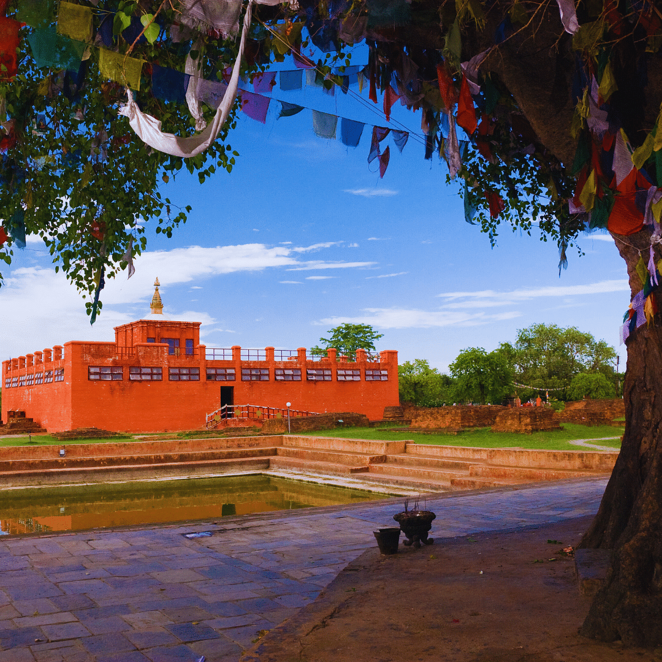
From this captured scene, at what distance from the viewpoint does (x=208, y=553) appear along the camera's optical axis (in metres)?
6.52

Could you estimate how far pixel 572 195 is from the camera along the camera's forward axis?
7.21 metres

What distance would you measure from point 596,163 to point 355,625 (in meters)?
3.69

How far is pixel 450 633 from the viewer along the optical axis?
12.1ft

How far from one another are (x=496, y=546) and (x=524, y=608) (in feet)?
6.70

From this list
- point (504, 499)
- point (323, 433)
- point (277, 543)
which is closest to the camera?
point (277, 543)

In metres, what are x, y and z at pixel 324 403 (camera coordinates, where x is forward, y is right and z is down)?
(34.19, -0.35, 3.95)

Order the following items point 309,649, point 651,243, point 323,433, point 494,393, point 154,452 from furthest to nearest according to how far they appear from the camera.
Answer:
point 494,393 > point 323,433 > point 154,452 > point 651,243 > point 309,649

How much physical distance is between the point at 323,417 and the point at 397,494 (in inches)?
524

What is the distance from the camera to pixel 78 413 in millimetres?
27688

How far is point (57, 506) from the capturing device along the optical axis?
47.5 ft

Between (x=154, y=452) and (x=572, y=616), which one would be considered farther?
(x=154, y=452)

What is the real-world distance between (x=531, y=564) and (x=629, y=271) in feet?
8.22

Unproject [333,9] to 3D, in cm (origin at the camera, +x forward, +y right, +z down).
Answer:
(461, 2, -236)

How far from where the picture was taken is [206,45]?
5324 mm

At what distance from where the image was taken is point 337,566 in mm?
5918

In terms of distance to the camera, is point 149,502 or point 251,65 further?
point 149,502

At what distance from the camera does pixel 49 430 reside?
30.5 meters

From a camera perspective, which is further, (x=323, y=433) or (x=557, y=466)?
(x=323, y=433)

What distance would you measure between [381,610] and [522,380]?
52084 mm

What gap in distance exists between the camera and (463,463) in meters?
14.7

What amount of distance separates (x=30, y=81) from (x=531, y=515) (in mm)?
7525

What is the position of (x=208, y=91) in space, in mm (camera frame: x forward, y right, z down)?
(4660, -912, -1776)
